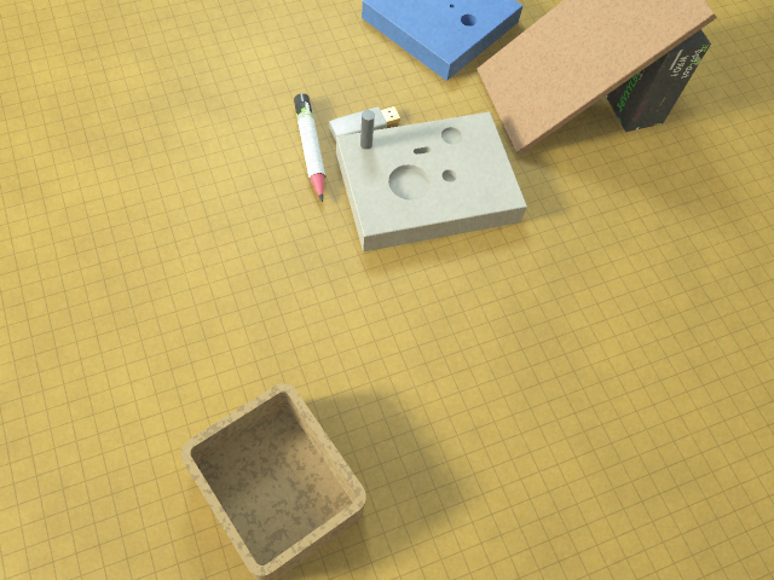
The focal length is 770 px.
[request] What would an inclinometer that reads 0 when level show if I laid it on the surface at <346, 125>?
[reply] Roughly 0°
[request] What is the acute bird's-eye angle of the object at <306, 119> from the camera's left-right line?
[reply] Roughly 78°
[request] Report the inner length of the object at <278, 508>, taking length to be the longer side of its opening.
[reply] Roughly 76 mm
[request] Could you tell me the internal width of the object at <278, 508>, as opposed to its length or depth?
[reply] Roughly 63 mm
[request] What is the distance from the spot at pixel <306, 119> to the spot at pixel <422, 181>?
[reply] Roughly 100 mm
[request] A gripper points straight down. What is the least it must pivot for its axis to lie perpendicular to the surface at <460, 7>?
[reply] Roughly 0°
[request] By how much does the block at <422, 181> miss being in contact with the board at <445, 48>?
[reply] Roughly 52 mm
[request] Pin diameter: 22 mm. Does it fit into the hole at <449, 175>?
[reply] Nope
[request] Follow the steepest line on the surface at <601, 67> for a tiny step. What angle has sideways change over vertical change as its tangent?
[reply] Roughly 46°
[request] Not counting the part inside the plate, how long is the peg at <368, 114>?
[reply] Roughly 32 mm
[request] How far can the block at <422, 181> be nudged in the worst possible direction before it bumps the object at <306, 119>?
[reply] Roughly 12 mm
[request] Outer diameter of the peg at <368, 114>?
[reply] Roughly 9 mm
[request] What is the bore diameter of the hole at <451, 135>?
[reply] Roughly 16 mm
